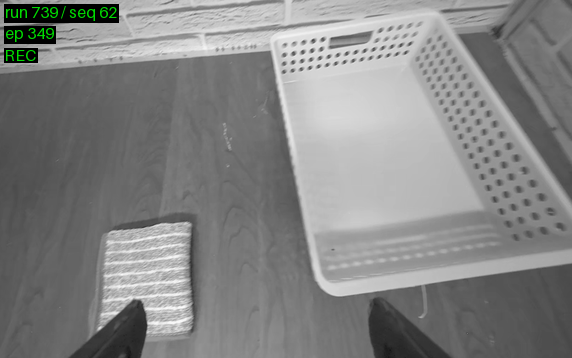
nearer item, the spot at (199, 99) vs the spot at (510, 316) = spot at (510, 316)
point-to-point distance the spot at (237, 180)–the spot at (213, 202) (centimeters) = 4.7
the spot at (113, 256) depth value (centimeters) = 30.9
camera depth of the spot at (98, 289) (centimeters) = 29.1
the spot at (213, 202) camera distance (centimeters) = 34.9
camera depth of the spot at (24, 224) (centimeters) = 32.9
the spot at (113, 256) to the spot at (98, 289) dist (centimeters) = 4.1
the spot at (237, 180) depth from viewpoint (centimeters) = 36.2
